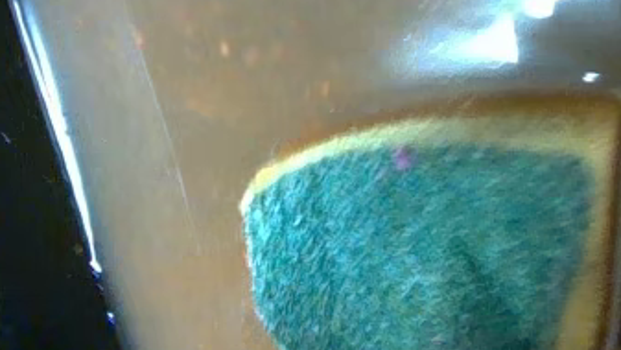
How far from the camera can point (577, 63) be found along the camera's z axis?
3.36 inches

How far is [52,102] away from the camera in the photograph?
13.2 centimetres

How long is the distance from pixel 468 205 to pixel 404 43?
0.03 m

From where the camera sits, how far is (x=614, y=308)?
0.290 feet

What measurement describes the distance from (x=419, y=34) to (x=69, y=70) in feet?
0.24

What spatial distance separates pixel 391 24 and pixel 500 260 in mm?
42

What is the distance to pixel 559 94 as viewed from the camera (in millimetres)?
87

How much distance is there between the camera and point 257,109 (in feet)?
0.37

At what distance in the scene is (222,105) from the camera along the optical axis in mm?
115

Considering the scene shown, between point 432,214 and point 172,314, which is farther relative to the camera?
point 172,314

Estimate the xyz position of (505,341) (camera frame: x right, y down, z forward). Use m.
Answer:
(0.029, 0.025, 0.085)

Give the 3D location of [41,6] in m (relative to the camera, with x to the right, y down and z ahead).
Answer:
(-0.052, -0.034, 0.129)

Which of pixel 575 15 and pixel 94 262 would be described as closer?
pixel 575 15

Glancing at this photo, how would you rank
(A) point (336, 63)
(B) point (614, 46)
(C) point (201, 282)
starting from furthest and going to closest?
(C) point (201, 282)
(A) point (336, 63)
(B) point (614, 46)

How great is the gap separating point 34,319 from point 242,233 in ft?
0.15

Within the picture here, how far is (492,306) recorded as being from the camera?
0.09m

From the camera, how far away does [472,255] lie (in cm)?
8.5

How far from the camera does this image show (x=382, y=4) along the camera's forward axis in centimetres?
9.8

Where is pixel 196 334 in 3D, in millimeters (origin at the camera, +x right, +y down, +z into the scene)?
(-23, 33, 128)

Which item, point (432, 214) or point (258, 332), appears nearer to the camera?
point (432, 214)

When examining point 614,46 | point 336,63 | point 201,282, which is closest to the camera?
point 614,46

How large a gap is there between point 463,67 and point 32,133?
0.09 metres
